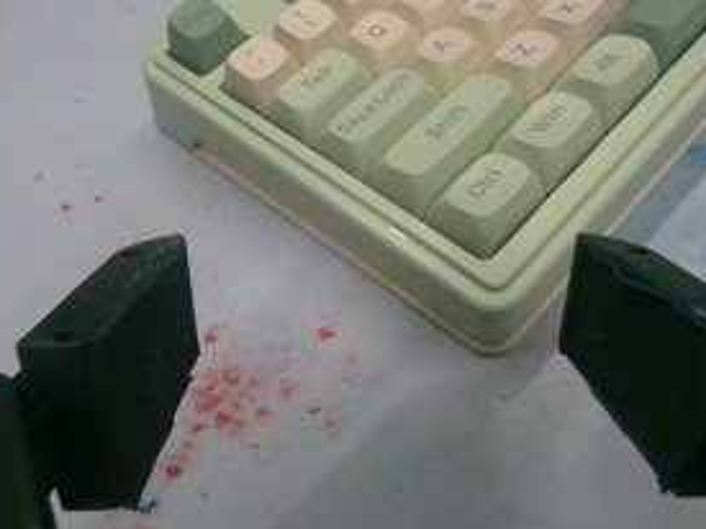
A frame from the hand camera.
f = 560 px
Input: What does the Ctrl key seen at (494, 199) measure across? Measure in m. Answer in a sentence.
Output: A grasp on the Ctrl key seen at (494, 199) requires a jaw opening of about 0.022 m.
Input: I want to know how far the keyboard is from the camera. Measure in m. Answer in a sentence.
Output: From where the picture was taken, the keyboard is about 0.130 m away.
